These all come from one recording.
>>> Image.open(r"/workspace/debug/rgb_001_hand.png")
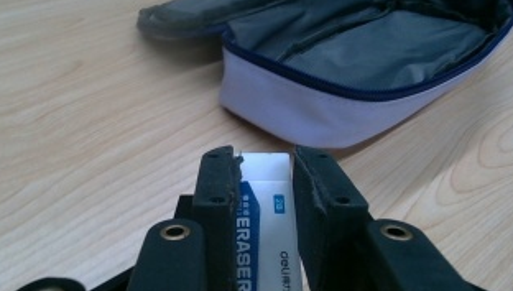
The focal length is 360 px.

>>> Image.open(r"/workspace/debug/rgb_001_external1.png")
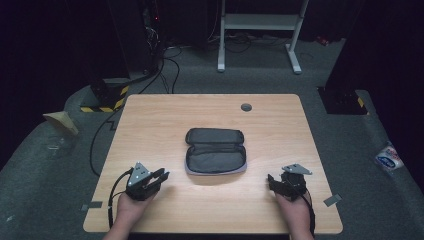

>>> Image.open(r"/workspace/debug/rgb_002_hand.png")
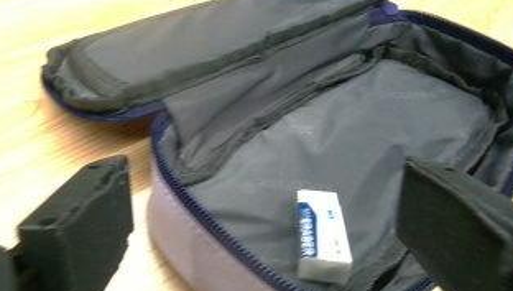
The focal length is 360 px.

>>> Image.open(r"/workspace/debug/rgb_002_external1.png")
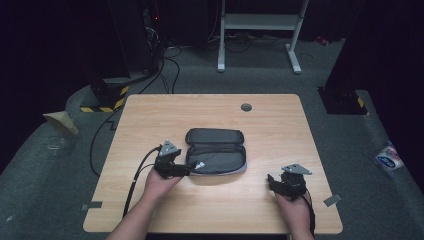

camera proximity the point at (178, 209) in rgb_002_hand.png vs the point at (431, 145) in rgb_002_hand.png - The point at (178, 209) in rgb_002_hand.png.
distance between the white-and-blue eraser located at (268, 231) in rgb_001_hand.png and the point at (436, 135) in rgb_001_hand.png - 0.172 m.
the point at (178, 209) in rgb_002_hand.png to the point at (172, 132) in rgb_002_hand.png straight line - 0.051 m.
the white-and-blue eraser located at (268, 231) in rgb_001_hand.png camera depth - 0.094 m.
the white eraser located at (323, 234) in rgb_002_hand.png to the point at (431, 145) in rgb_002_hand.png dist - 0.100 m.
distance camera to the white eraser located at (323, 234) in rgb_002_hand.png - 0.138 m.
